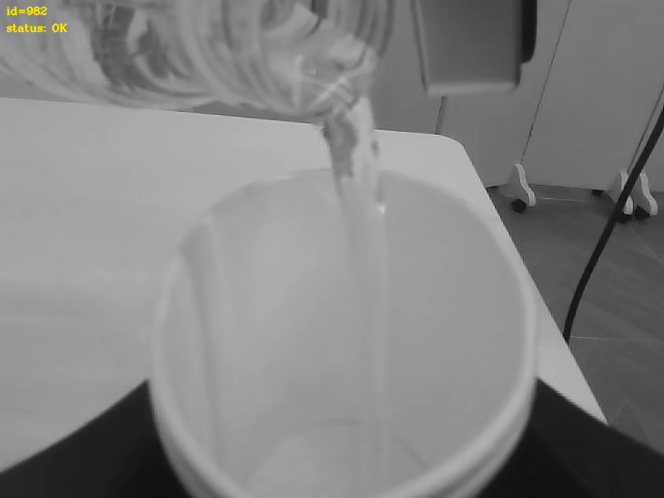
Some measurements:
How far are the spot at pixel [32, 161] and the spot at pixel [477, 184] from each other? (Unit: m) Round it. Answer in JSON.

{"answer_m": 0.3}

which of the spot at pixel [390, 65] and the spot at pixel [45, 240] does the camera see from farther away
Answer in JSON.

{"answer": "spot at pixel [390, 65]"}

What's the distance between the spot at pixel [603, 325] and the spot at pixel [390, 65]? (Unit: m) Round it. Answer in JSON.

{"answer_m": 0.9}

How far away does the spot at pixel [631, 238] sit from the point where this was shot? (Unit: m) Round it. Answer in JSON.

{"answer_m": 1.7}

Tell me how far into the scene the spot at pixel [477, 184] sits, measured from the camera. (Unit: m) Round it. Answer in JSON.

{"answer_m": 0.4}

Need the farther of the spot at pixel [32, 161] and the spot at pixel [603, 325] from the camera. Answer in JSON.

{"answer": "spot at pixel [603, 325]"}

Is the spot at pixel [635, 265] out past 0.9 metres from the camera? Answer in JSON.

{"answer": true}

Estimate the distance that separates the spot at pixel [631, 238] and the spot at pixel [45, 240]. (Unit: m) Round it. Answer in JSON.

{"answer_m": 1.8}

